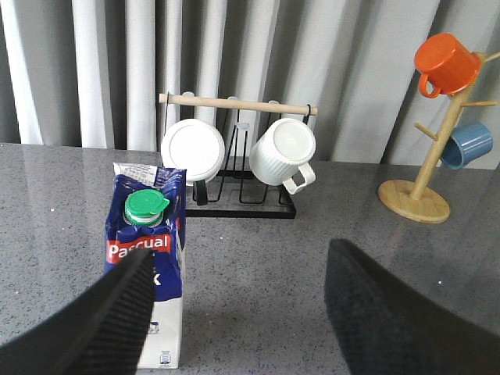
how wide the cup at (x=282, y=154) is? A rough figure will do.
Looks like 4 inches.
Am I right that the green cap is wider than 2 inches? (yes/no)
No
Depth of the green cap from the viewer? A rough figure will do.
I'd estimate 12 inches.
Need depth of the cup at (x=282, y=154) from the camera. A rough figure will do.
Depth: 22 inches.
